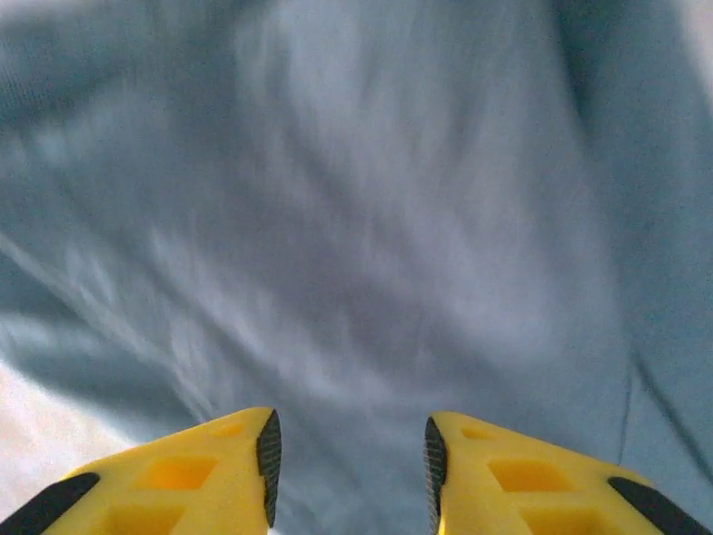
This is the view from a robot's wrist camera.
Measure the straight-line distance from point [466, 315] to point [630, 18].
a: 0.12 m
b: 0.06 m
a

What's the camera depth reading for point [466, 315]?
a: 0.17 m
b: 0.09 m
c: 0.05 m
a

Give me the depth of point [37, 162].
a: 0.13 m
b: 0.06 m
a

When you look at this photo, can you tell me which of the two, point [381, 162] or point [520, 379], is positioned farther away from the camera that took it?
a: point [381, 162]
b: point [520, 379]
b

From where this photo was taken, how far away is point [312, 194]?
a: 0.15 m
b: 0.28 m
a

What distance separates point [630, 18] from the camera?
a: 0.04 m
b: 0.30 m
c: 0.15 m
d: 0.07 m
c

